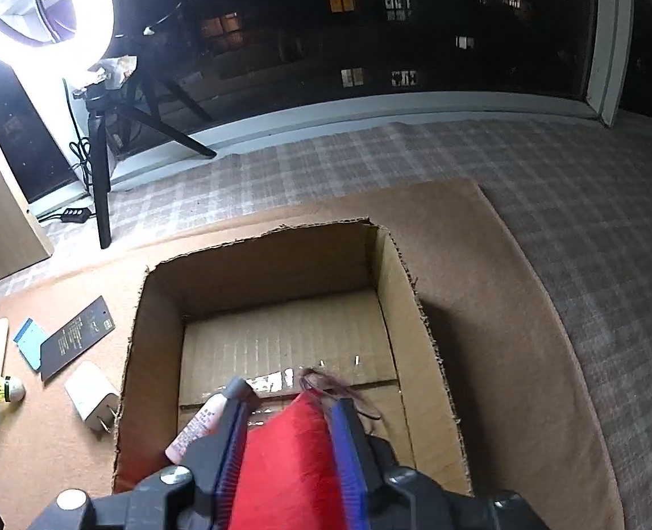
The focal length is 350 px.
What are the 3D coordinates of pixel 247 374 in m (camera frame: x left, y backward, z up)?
(0.052, -0.222, -0.073)

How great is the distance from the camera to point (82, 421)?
0.21m

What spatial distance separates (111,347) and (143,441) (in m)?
0.13

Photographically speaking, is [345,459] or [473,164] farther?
[473,164]

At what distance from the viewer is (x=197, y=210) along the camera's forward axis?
0.37 metres

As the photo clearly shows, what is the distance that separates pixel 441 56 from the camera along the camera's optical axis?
16.46 inches

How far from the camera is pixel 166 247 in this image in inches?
12.87

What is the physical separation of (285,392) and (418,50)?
1.520ft

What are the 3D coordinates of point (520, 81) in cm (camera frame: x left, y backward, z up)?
(-32.2, -44.8, 31.0)

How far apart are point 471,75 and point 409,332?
0.45 m

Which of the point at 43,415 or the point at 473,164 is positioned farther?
the point at 473,164

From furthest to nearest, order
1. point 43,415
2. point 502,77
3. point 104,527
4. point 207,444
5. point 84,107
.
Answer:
point 502,77 → point 84,107 → point 43,415 → point 207,444 → point 104,527

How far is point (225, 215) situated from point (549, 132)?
47.2 cm

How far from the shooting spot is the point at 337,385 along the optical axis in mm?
202

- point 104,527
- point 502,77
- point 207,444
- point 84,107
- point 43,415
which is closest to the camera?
point 104,527

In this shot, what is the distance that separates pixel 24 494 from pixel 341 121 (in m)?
0.56

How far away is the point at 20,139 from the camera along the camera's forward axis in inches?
13.74

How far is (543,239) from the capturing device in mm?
281

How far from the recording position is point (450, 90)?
0.46 metres

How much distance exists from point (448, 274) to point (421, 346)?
4.29 inches

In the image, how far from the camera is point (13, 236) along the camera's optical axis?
333mm

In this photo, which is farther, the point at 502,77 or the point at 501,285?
the point at 502,77

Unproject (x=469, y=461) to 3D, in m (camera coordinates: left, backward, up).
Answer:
(-0.089, -0.171, -0.112)
